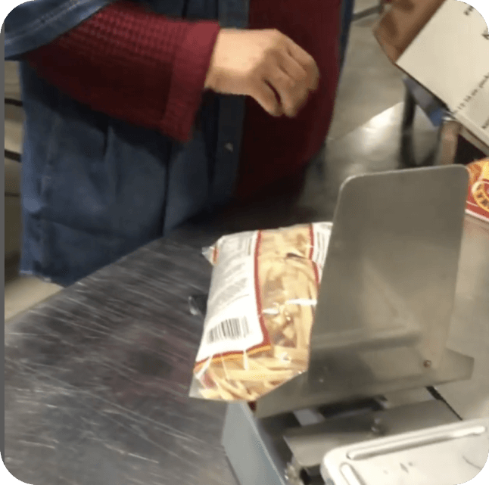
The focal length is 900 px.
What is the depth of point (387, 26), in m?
1.533
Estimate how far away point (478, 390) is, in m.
1.220
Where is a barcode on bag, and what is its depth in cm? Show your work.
Location: (228, 331)
Edges: (207, 337), (247, 325)
Size in pixels = sqrt((247 - 207)^2 + (337 - 325)^2) = 42 px
Physical size: about 5.0 cm
Depth = focal length * physical size / size in pixels = 900 * 5.0 / 42 = 107.1 cm
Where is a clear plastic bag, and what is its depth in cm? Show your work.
Location: (260, 310)
Edges: (225, 399), (294, 225)
Size in pixels = sqrt((294 - 225)^2 + (399 - 225)^2) = 187 px
Physical size: about 22.1 cm
Depth = focal length * physical size / size in pixels = 900 * 22.1 / 187 = 106.4 cm
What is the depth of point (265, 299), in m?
1.073
